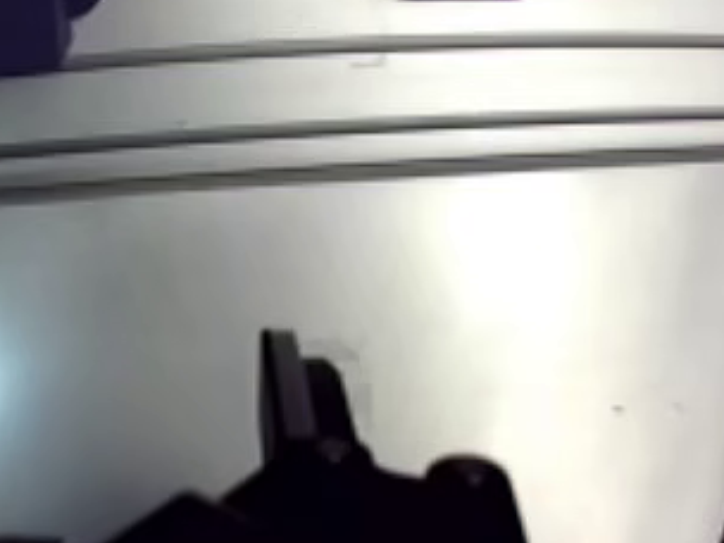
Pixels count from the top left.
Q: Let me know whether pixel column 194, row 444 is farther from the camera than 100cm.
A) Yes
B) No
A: B
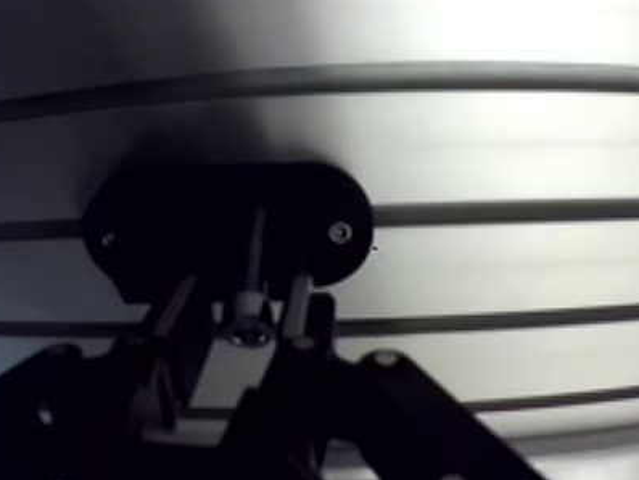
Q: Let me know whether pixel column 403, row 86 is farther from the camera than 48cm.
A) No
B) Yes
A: A
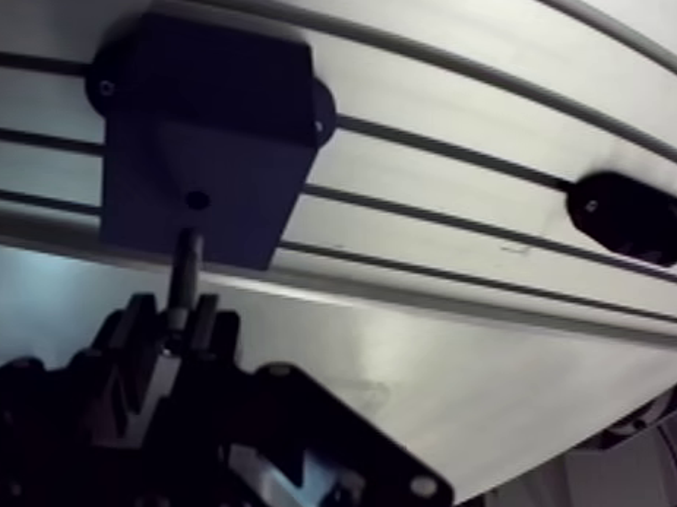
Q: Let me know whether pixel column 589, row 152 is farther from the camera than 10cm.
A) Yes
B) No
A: A
